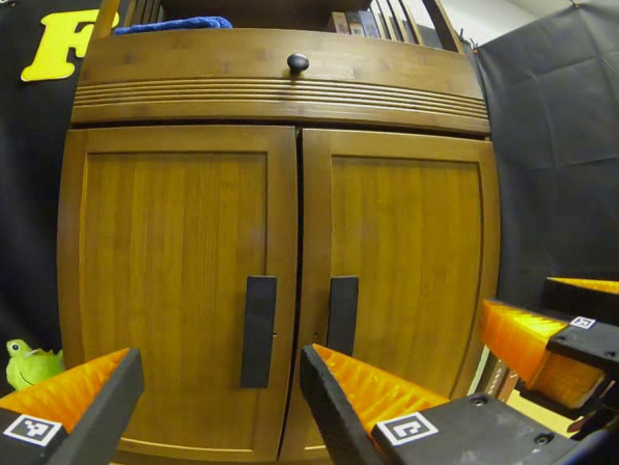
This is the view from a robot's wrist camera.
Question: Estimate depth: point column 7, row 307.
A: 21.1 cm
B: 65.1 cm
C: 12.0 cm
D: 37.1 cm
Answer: B

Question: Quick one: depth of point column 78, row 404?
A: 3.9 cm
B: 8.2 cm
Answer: B

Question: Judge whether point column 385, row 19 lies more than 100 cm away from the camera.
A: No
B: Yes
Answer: A

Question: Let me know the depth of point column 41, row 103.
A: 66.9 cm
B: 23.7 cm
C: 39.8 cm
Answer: A

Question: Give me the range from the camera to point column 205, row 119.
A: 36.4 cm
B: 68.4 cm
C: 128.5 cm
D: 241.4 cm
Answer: A

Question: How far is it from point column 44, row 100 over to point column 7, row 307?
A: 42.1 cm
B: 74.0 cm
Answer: B

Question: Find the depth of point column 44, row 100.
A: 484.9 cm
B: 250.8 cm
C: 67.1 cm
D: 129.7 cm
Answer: C

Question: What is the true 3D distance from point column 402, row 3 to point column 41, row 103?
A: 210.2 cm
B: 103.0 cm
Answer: B

